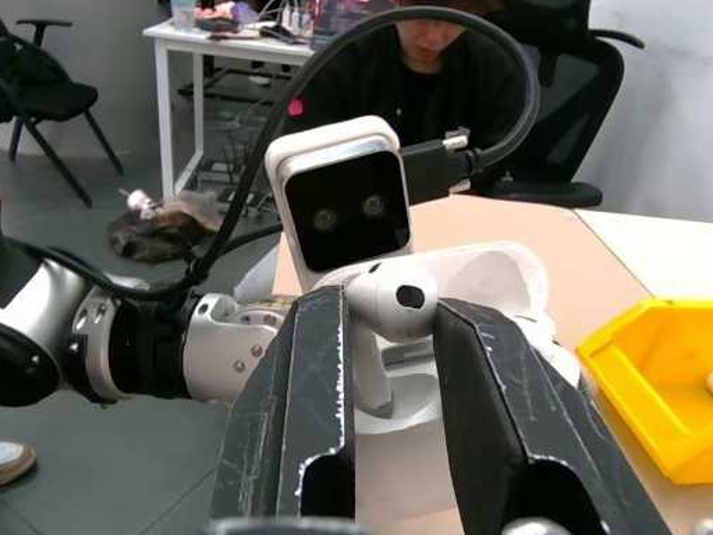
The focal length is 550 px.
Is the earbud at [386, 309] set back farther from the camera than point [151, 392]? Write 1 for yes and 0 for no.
0
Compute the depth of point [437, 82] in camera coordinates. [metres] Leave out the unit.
1.053
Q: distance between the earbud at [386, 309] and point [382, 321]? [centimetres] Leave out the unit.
0.2
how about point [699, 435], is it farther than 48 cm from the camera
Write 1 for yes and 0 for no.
0
